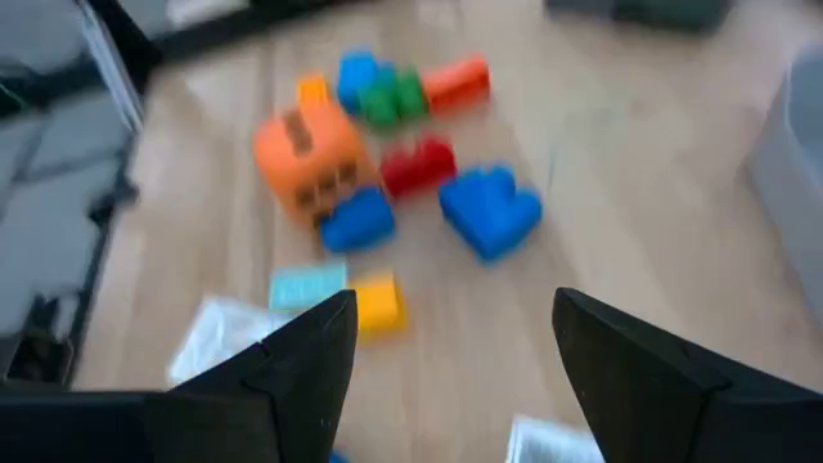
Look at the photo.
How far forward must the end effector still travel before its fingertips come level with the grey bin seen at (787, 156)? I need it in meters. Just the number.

0.159

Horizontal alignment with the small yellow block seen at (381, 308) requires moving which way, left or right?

left

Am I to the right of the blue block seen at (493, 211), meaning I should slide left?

No.

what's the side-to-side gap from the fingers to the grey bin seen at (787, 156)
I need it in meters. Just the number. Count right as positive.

0.221

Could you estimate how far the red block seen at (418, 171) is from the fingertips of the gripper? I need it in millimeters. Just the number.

254

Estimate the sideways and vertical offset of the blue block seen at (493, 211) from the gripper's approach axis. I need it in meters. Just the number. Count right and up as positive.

(0.047, -0.036)

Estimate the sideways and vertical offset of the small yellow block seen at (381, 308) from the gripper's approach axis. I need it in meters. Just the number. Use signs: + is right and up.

(-0.033, -0.093)

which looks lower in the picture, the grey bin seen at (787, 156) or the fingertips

The fingertips.

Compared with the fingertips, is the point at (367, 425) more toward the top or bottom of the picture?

Bottom.

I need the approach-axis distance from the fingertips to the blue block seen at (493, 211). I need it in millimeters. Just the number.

195

